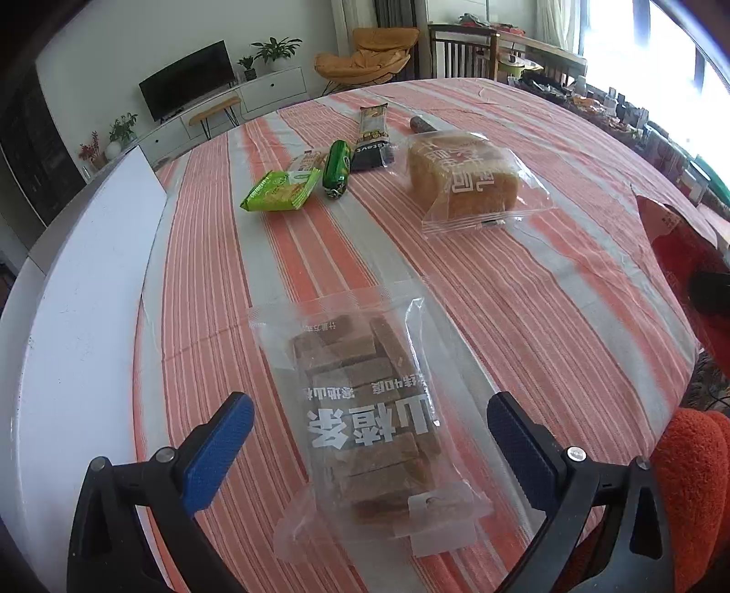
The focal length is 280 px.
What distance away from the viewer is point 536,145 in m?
0.276

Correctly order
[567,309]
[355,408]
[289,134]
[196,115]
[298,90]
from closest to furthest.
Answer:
1. [355,408]
2. [567,309]
3. [289,134]
4. [196,115]
5. [298,90]

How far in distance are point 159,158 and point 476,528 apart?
9.995 feet

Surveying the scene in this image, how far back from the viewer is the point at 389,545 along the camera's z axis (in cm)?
9.7

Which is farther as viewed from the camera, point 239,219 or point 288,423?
point 239,219

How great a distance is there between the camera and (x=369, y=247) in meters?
0.194

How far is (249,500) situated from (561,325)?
20.6cm

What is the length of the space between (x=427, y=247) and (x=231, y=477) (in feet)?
0.623

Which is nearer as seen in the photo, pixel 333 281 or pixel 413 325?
pixel 413 325

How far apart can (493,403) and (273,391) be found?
0.112 meters

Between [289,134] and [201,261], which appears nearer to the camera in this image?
[201,261]

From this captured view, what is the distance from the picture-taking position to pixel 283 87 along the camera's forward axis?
188.4cm

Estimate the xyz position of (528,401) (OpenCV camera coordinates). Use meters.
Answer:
(0.083, 0.047, 0.125)

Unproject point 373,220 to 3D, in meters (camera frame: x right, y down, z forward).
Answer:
(0.003, -0.072, 0.210)

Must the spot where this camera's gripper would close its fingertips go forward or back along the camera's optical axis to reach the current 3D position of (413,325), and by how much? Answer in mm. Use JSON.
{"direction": "forward", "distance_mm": 27}

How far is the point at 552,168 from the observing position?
0.243m

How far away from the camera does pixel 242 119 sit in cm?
195.0

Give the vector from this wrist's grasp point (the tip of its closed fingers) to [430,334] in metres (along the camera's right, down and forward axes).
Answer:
(0.034, -0.023, 0.023)

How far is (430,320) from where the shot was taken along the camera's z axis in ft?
0.519

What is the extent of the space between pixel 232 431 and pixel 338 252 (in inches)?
5.56

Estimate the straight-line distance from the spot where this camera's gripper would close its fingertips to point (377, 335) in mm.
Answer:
25

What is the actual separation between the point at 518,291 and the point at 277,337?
0.153 meters

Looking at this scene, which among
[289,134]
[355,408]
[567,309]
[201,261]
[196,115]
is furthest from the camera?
[196,115]

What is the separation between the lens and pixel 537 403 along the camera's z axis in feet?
0.406

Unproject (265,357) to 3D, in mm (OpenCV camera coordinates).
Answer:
(-61, 27, 156)

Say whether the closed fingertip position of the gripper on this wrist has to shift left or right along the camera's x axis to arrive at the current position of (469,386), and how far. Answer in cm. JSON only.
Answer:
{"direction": "right", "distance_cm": 5.2}

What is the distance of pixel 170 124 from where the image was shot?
1.609 metres
